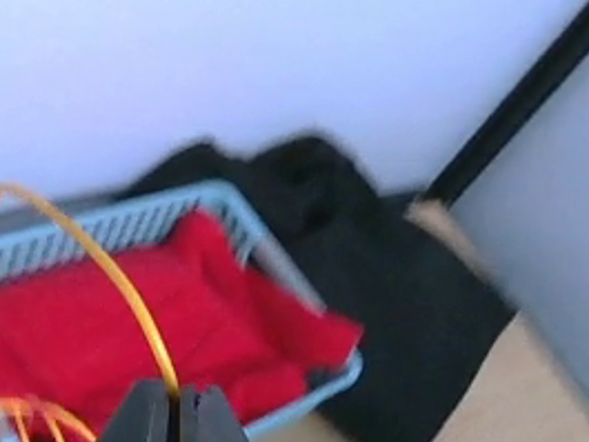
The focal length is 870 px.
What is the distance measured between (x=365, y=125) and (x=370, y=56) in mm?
108

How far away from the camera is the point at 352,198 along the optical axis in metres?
0.88

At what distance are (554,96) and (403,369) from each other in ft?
1.24

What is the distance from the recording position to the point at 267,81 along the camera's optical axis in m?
0.76

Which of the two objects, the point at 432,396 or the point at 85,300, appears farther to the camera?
the point at 432,396

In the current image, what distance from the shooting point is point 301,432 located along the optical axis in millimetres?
736

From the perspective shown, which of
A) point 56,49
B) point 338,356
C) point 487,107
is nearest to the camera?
point 56,49

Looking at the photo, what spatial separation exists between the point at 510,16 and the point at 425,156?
7.86 inches

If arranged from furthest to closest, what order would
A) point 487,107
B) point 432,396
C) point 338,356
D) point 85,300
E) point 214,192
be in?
point 487,107, point 432,396, point 214,192, point 338,356, point 85,300

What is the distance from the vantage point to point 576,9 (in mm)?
950

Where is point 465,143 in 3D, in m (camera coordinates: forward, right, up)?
(1.069, 0.196, 0.088)

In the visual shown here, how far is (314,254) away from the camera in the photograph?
0.79m

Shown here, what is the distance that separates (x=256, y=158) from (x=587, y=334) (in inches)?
17.18

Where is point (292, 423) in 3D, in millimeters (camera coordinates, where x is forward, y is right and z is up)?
(736, -2, -173)

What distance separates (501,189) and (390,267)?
0.28 metres

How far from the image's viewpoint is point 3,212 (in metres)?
0.69

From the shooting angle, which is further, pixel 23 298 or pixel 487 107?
pixel 487 107

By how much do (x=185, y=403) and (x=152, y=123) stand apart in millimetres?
602

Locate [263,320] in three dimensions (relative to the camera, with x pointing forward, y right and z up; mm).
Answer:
(717, -26, -83)

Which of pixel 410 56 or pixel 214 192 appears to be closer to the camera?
pixel 214 192

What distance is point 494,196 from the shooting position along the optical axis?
1.07 meters

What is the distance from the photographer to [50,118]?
637 mm

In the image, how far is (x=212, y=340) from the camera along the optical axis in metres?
0.68
